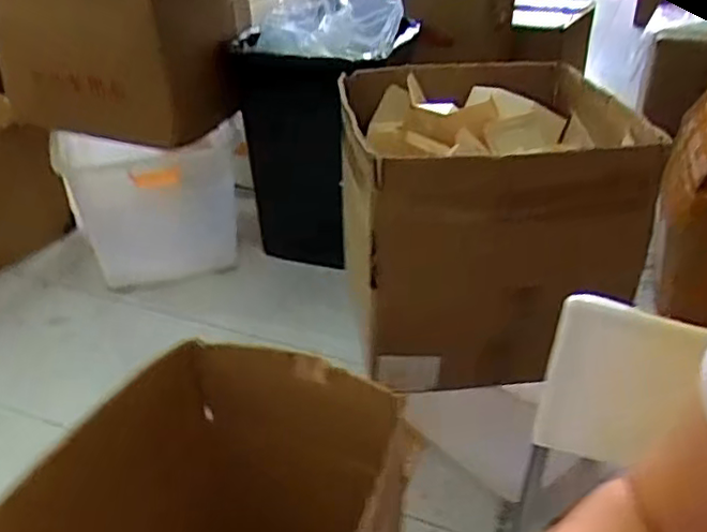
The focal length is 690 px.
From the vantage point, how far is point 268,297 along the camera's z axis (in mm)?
1890

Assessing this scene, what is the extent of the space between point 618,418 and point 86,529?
2.271 feet

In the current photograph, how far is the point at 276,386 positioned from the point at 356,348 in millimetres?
708

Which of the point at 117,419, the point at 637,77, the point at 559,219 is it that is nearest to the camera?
the point at 117,419

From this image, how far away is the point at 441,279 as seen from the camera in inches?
40.65

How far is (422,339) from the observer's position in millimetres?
1087

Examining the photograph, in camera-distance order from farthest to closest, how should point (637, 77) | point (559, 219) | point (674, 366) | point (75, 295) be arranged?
point (637, 77), point (75, 295), point (559, 219), point (674, 366)

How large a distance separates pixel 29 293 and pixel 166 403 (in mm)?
1043

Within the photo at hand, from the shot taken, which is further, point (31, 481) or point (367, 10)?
point (367, 10)

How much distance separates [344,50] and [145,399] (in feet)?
4.011

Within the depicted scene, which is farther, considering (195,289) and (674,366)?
(195,289)

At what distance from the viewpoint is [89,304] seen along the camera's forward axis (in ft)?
5.989

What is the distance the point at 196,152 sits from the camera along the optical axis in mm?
1843

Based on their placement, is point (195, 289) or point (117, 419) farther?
point (195, 289)

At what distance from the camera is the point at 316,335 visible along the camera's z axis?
5.642ft

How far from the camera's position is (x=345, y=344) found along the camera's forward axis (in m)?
1.705

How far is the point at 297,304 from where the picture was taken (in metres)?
1.857

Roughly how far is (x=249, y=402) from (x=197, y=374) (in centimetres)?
10.0

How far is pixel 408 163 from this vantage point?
2.888ft

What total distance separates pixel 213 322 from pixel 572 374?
4.285ft

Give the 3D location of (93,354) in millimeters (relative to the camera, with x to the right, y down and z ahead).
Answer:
(-656, 223, 1741)

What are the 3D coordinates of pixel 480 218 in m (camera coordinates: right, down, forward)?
(0.179, -0.067, 0.977)

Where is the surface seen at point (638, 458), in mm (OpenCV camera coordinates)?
(249, 167, 603)
